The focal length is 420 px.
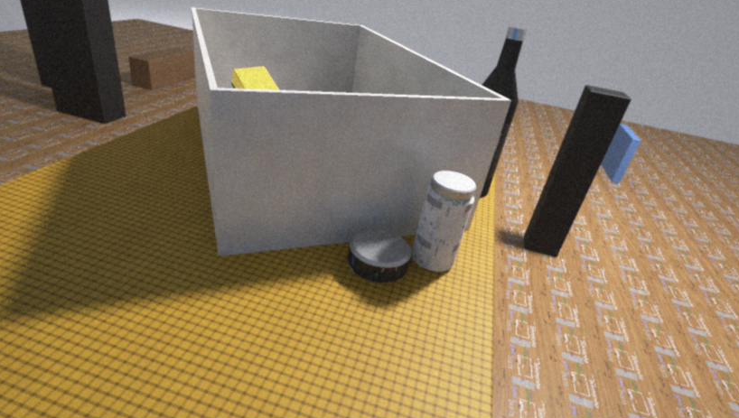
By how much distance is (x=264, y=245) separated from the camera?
56.4 centimetres

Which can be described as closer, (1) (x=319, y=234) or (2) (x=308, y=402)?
(2) (x=308, y=402)

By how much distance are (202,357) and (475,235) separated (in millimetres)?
451

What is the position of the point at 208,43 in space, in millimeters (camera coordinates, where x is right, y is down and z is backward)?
(-366, -375, -941)

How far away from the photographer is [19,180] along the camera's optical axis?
0.629 m

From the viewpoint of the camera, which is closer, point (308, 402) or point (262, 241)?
point (308, 402)

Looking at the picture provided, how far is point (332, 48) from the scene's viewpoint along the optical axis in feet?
3.439

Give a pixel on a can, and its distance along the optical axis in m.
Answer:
(378, 255), 0.540 m

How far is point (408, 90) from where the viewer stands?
33.19 inches

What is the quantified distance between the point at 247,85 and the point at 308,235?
313mm

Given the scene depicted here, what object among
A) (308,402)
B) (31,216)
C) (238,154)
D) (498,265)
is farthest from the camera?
(498,265)

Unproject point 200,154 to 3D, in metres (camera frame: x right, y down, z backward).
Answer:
(-0.323, -0.103, -0.790)

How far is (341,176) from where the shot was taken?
1.811 feet

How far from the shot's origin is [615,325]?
168.2cm

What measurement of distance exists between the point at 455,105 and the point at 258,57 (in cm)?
62.1

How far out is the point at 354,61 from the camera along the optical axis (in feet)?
3.570

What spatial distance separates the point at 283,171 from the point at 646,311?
188.3 cm

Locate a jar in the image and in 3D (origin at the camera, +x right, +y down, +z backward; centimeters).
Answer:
[443, 220], at (9.5, 1.5, -53.7)

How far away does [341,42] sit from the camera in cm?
105.0
